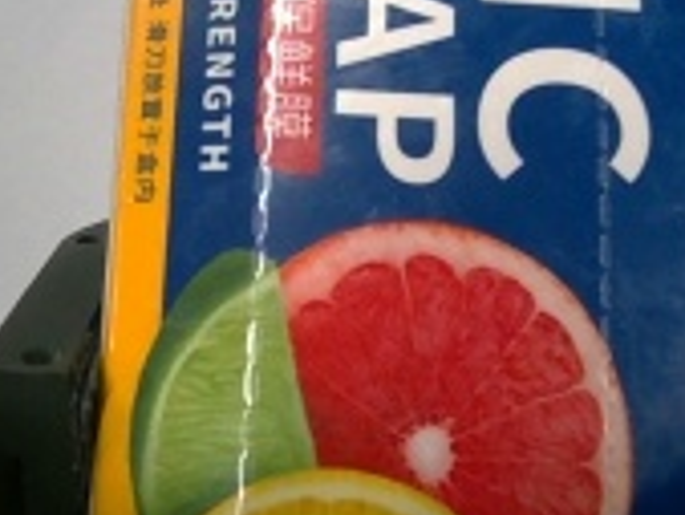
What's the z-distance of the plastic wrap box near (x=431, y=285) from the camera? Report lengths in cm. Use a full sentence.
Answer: Along the camera's viewing axis, the plastic wrap box near (x=431, y=285) is 7.8 cm out.
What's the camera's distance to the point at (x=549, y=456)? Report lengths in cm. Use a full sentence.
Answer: Seen from the camera, the point at (x=549, y=456) lies at a depth of 7.5 cm.
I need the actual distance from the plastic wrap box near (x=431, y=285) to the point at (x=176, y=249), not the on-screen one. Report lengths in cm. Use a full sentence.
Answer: Between the plastic wrap box near (x=431, y=285) and the point at (x=176, y=249), the distance is 2.3 cm.
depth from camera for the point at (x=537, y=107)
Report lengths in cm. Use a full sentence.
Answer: From the viewpoint of this photo, the point at (x=537, y=107) is 8.2 cm away.
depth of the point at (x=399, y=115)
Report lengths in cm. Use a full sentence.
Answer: The depth of the point at (x=399, y=115) is 8.2 cm.
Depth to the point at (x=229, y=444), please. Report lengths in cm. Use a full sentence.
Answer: The point at (x=229, y=444) is at a depth of 7.4 cm.
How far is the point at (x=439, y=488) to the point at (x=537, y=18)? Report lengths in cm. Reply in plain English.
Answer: Straight-line distance, the point at (x=439, y=488) to the point at (x=537, y=18): 4.4 cm.
